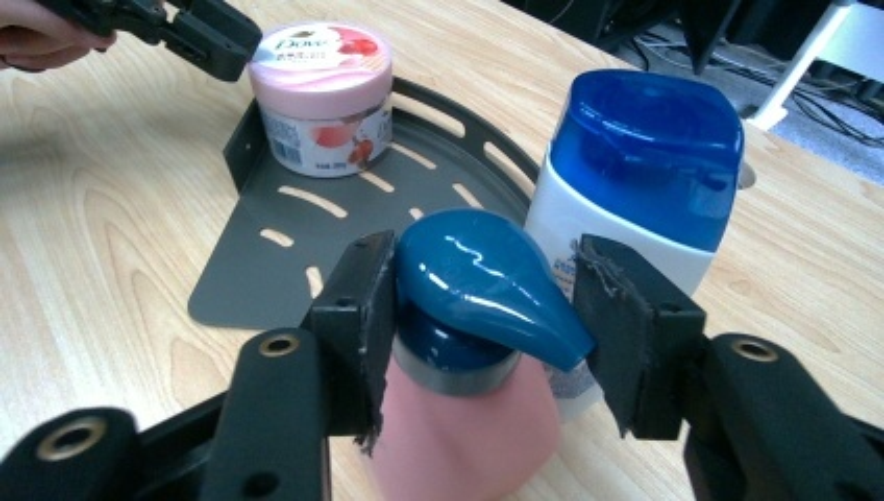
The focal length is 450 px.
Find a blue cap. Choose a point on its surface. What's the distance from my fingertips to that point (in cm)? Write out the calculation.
Where the fingertips would meet: at (477, 276), depth ≈ 11.2 cm
Blue cap: at (645, 149), depth ≈ 10.3 cm
Ahead = object depth - fingertip depth = 10.3 - 11.2 = -0.9 cm
Right of the fingertips ≈ 3.8 cm
Down from the fingertips ≈ -3.0 cm
Straight-line distance = √(ahead² + right² + down²) = √((-0.9)² + 3.8² + (-3.0)²) = 4.9 cm
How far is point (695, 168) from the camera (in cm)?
10.4
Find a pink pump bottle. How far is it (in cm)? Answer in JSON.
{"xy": [501, 301], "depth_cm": 9.0}
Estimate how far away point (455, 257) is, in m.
0.10
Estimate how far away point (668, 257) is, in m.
0.12
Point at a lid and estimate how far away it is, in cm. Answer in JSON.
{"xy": [320, 67], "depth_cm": 28.9}
